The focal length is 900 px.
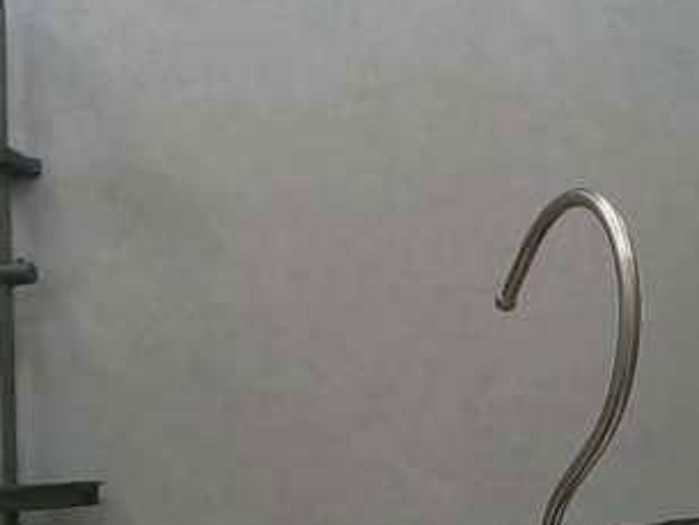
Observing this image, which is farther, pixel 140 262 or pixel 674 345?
pixel 140 262

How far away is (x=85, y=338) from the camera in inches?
61.70

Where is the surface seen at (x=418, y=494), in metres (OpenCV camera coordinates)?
(0.110, 0.374, 1.424)

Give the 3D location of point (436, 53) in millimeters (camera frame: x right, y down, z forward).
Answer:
(152, -352, 1567)

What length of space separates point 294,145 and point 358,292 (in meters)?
0.275

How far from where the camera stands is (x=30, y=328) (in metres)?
1.586

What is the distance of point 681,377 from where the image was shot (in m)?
1.390

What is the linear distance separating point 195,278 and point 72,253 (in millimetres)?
217

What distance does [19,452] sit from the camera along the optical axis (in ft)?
5.074

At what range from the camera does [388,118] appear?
1558mm

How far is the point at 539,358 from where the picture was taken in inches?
56.51

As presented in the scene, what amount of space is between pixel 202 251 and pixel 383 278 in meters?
0.308

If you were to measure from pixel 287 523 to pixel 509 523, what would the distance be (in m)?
0.361

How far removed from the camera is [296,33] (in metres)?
1.615

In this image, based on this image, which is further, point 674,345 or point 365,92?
point 365,92

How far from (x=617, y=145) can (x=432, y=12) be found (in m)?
0.392

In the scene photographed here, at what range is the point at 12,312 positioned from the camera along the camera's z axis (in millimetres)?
1543

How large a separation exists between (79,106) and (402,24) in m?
0.571

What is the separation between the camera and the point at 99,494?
151.0 cm

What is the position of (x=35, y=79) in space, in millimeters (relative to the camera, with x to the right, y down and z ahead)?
(-530, -309, 1675)
